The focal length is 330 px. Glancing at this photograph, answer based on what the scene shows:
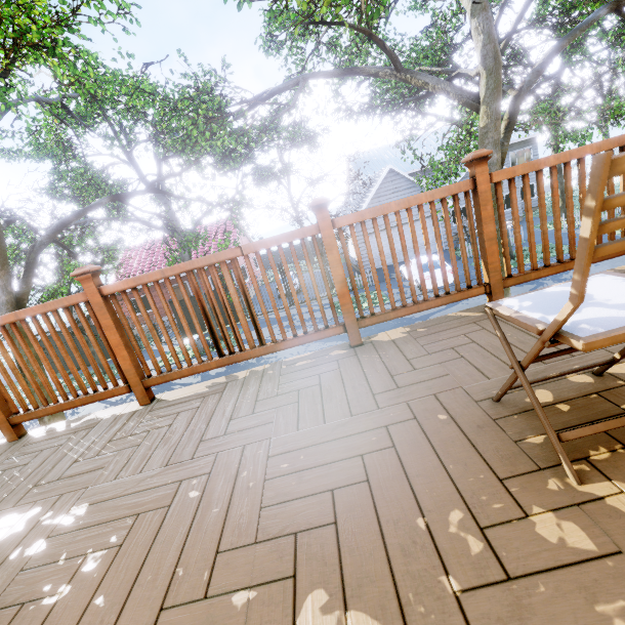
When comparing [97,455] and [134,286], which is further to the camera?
[134,286]

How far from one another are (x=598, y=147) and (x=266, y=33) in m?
12.9

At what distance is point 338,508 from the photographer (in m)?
1.17

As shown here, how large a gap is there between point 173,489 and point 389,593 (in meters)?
1.07

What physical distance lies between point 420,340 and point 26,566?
7.49 ft

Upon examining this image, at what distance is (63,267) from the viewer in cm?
1106

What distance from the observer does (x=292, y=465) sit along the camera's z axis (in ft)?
4.75

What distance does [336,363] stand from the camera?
231cm

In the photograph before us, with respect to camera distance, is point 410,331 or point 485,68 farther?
point 485,68

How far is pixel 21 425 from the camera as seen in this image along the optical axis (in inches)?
104

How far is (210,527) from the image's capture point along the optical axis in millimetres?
1256

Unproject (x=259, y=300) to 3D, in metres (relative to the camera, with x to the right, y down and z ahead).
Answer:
(-0.38, -0.09, 2.40)

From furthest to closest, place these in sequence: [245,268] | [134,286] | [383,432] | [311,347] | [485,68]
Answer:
1. [245,268]
2. [311,347]
3. [485,68]
4. [134,286]
5. [383,432]

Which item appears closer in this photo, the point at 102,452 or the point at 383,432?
the point at 383,432

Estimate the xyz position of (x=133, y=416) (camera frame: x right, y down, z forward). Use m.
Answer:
(-1.31, 0.76, 2.42)

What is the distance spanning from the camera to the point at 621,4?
6.58m

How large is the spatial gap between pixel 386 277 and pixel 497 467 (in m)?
1.48

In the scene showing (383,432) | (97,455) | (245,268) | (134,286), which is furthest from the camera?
(245,268)

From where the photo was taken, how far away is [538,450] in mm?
1164

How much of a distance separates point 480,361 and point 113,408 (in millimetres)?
2743

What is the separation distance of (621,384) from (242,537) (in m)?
1.62

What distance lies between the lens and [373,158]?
30.7m

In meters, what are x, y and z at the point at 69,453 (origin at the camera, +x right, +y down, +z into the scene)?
(-1.59, 0.92, 2.15)
